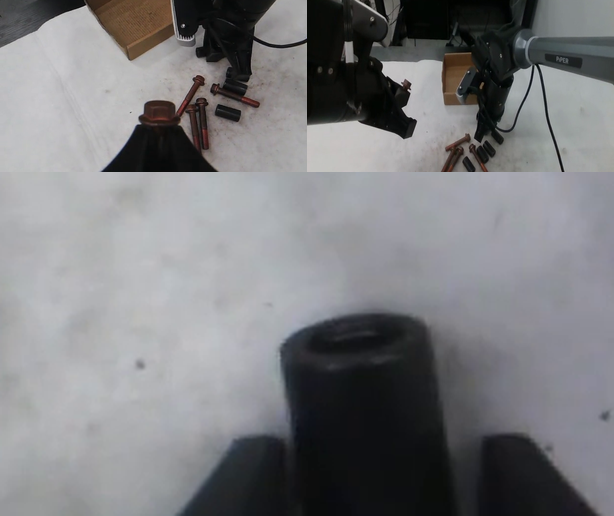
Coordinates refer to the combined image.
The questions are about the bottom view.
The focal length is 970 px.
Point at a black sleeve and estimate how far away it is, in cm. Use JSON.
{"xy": [366, 421], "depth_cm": 10.5}
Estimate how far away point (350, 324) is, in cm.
11.5
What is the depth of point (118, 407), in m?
0.117
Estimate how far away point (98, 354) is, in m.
0.115
